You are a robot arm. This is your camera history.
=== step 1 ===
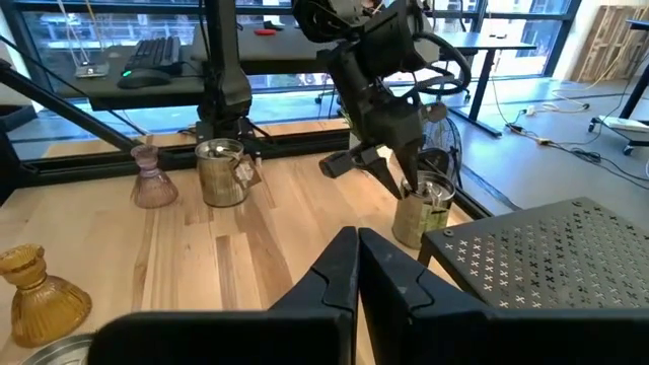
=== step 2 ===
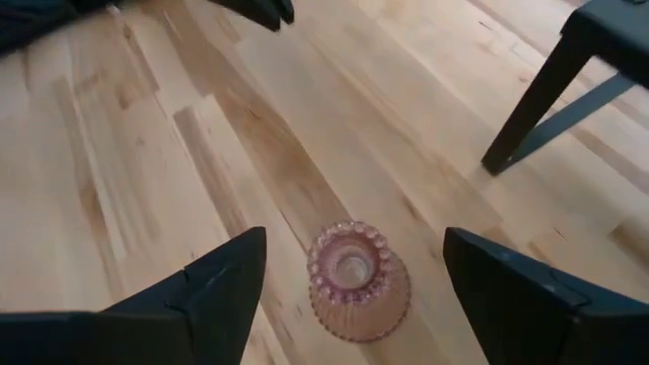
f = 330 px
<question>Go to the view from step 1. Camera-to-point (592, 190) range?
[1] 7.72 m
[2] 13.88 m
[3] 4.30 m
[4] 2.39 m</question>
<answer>4</answer>
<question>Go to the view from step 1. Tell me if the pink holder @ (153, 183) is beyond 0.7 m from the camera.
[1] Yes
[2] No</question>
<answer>2</answer>
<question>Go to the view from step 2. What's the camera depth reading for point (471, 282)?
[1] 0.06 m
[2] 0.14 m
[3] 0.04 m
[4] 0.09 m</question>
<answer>4</answer>
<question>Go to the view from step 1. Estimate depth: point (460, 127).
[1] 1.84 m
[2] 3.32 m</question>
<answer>2</answer>
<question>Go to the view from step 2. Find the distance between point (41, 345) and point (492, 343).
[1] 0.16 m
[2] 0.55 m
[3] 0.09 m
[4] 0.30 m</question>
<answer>3</answer>
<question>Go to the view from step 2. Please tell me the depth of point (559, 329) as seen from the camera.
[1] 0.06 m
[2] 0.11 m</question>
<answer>1</answer>
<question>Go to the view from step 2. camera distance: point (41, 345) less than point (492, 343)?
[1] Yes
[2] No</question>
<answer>1</answer>
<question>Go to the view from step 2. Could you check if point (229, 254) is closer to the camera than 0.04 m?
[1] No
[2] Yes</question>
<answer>1</answer>
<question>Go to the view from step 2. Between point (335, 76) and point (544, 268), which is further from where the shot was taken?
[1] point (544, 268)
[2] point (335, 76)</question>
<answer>2</answer>
